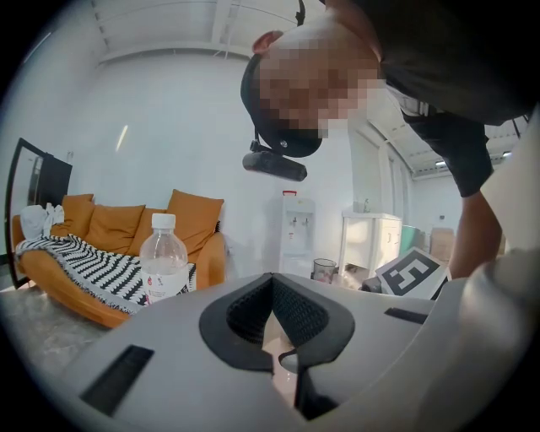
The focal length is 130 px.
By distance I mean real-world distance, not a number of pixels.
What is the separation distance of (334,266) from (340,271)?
0.528 m

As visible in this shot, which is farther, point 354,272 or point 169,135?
point 354,272

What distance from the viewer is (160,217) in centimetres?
13.6

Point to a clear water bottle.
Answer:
(163, 261)

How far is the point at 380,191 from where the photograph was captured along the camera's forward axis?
2.508 metres

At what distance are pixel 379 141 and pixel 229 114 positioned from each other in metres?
3.606

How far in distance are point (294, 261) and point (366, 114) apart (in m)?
3.193

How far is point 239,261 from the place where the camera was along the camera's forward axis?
111.9cm

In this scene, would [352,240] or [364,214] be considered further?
[352,240]

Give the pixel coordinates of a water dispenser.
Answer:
[295, 233]

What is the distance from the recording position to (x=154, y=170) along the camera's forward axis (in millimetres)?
858

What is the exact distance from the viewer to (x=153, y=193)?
857mm

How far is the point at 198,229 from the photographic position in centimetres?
80.6

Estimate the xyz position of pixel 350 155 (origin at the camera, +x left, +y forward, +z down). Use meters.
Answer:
(-1.308, 1.761, -0.956)

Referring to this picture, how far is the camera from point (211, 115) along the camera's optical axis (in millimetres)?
1024

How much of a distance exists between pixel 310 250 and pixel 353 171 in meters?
1.907

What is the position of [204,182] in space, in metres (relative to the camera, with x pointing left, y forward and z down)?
(0.570, 1.025, -0.278)

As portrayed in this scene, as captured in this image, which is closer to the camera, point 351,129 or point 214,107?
point 214,107

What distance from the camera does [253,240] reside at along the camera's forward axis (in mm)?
1176
